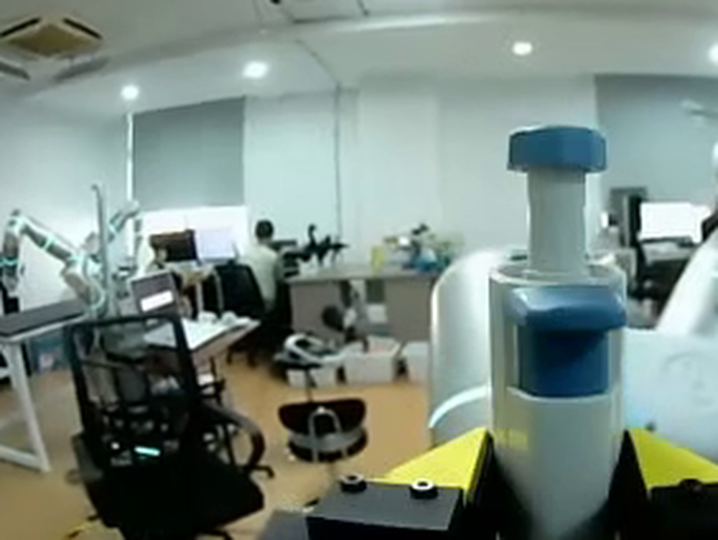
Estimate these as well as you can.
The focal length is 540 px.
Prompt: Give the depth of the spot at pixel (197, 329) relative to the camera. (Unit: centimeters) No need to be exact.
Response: The spot at pixel (197, 329) sits 229cm from the camera.

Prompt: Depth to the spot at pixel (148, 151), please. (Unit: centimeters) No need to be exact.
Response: From the lens, the spot at pixel (148, 151) is about 600cm away.

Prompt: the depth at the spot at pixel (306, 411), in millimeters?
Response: In camera coordinates, the spot at pixel (306, 411) has a depth of 1869mm.

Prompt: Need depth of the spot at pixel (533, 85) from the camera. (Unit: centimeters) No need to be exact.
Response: The spot at pixel (533, 85) is at a depth of 499cm.

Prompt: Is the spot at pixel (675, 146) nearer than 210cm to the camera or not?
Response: No.

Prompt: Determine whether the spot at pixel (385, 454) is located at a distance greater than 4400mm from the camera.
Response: No.

